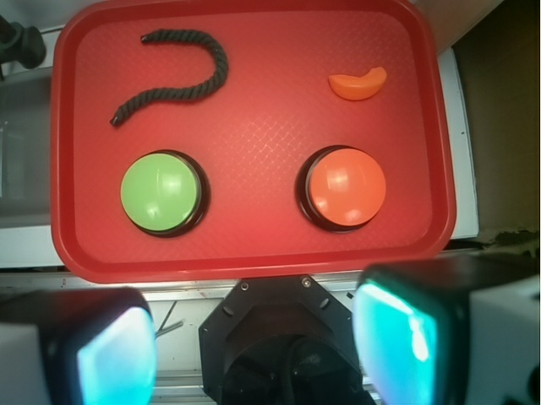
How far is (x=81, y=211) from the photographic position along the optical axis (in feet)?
0.90

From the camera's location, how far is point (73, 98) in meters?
0.28

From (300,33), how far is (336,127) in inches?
4.36

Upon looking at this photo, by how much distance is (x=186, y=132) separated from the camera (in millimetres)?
280

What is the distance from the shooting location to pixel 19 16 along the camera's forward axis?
26.9 centimetres

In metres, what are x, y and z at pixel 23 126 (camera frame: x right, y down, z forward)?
(-0.259, -0.088, 0.286)

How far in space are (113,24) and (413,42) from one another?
1.085ft

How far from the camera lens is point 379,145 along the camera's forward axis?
28.8cm

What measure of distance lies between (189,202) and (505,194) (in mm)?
310

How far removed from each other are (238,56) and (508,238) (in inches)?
13.14

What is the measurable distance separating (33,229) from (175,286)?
0.551 ft

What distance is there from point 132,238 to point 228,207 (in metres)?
0.10

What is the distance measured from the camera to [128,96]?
0.920 ft

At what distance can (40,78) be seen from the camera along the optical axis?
288 mm

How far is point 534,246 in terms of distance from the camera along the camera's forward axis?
233mm

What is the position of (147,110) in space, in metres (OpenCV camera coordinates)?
(-0.112, -0.098, 0.280)

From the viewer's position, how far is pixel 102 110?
0.28 meters

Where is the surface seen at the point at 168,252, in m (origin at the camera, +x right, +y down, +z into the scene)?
(-0.087, 0.046, 0.275)
